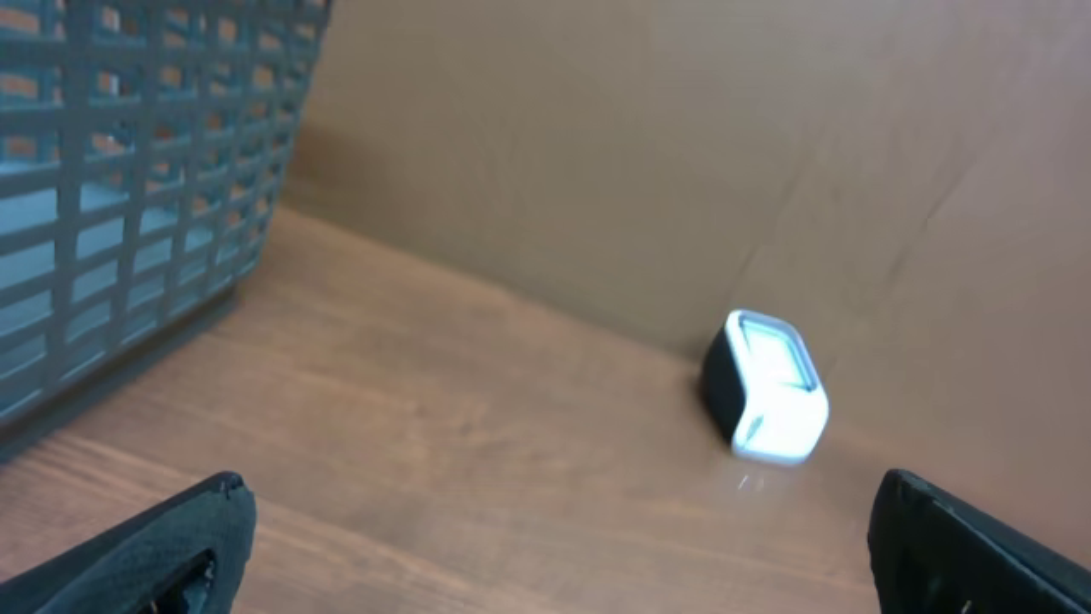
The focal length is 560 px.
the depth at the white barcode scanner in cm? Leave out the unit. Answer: 49.3
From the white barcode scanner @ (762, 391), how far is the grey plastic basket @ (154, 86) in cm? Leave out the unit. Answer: 47.5
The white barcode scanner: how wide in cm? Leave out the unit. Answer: 10.7
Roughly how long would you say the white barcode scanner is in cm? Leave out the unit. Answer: 15.1
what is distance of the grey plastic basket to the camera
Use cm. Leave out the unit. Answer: 23.6
